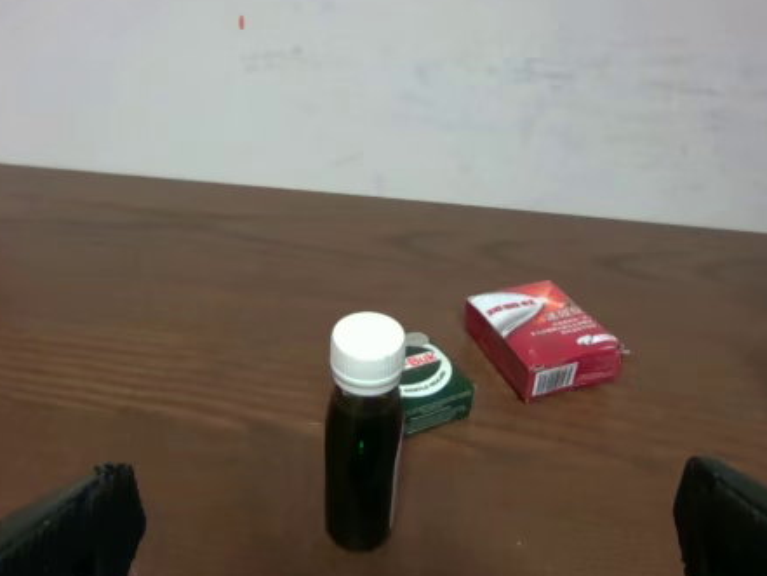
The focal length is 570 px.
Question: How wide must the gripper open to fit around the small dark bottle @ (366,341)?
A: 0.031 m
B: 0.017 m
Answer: A

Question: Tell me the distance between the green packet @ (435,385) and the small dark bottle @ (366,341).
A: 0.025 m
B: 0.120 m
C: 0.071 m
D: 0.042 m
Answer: B

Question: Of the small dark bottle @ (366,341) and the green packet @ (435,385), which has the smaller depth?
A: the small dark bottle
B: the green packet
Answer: A

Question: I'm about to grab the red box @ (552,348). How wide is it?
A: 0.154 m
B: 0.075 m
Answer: B

